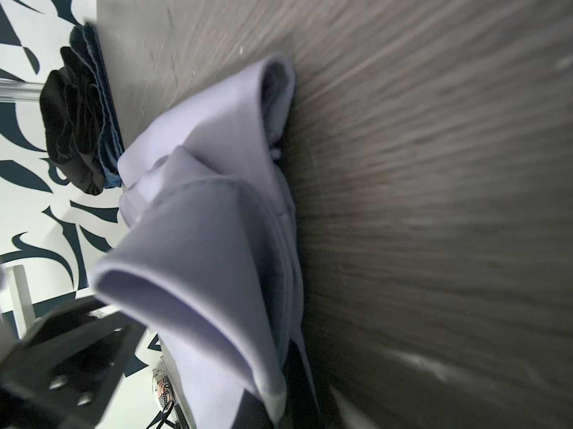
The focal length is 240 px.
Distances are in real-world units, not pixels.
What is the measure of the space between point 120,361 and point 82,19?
56.0cm

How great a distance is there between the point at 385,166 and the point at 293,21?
4.5cm

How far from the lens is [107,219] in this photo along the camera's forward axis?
0.672m

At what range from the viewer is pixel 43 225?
596 mm

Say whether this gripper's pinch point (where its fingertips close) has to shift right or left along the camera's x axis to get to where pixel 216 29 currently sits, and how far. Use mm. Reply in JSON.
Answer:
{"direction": "left", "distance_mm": 29}

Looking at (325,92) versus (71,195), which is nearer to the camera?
(325,92)

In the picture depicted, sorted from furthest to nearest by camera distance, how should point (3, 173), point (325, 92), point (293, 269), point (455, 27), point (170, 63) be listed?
1. point (3, 173)
2. point (170, 63)
3. point (293, 269)
4. point (325, 92)
5. point (455, 27)

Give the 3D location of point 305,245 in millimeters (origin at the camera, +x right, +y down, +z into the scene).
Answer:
(7, 11, 88)

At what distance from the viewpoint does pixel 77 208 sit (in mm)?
636

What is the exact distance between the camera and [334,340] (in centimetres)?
8.7

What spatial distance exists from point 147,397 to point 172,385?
0.583 ft

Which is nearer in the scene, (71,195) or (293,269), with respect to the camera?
(293,269)

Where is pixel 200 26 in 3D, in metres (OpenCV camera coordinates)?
(-0.042, -0.084, 0.115)

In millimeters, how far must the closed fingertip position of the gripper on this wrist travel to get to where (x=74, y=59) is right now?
612

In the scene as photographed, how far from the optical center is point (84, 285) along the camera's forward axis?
63.8 centimetres

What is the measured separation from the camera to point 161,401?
0.607 m

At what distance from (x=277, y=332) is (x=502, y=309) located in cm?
6.2

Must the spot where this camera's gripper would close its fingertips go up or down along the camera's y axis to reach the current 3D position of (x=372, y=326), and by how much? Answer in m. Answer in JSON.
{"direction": "up", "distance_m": 0.020}

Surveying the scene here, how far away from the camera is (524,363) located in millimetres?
44

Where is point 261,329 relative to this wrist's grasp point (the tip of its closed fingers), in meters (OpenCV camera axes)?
(-0.006, -0.020, -0.025)

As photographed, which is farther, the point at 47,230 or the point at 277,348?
the point at 47,230

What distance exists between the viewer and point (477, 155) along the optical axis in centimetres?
4.3

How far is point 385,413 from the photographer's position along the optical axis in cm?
7.4

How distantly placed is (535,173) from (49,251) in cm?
85.7

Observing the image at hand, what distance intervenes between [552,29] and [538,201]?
2.3 cm

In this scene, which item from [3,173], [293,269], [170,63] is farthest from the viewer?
[3,173]

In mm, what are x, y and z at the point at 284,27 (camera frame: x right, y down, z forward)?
(-1, -50, 69)
